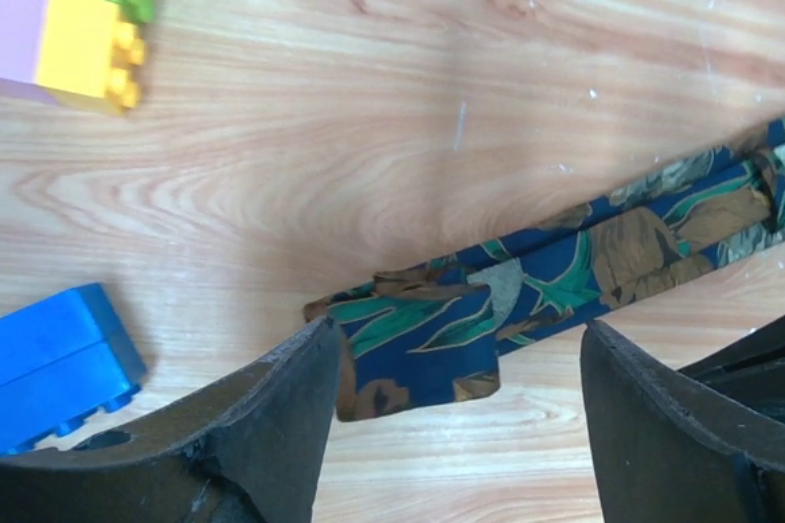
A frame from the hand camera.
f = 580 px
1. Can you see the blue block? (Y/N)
Y
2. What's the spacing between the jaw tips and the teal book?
I can't tell, because I don't see any teal book.
